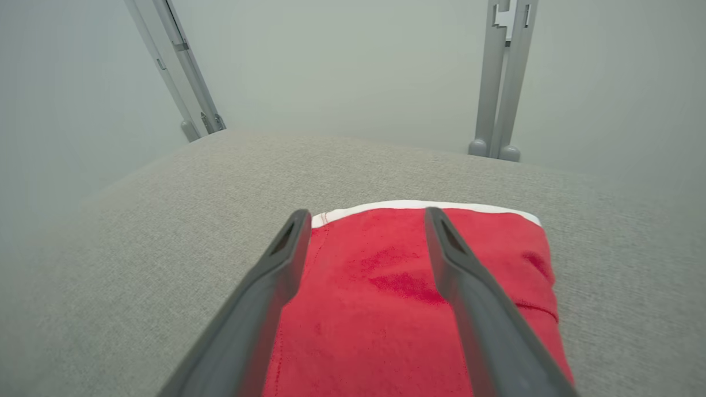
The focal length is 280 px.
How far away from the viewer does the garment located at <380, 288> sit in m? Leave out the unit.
0.172
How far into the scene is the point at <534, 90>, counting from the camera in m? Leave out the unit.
0.522
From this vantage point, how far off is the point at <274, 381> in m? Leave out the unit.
0.155
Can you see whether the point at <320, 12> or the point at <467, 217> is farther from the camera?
point at <320, 12>
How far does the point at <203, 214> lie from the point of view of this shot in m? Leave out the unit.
0.328
